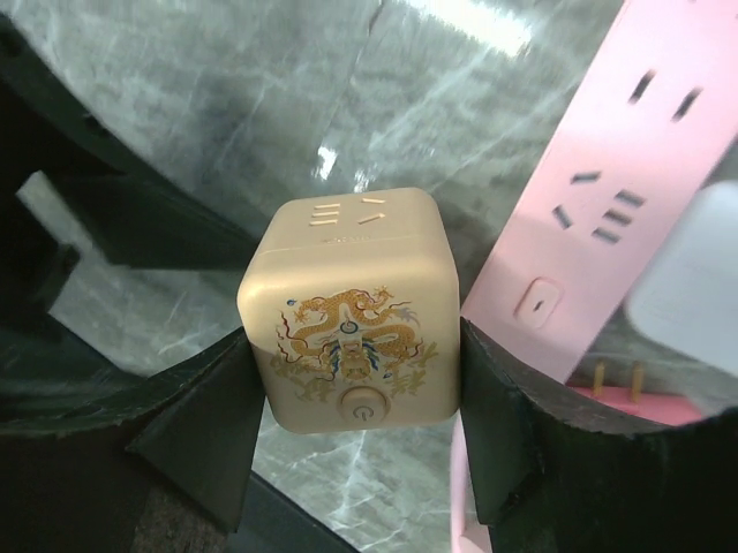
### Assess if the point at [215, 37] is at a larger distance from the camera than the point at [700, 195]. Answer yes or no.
Yes

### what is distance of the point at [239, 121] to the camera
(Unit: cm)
Roughly 20.4 cm

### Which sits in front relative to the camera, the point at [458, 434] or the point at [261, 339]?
The point at [261, 339]

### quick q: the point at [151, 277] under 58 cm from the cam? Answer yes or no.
Yes

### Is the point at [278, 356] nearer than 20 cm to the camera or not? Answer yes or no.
Yes

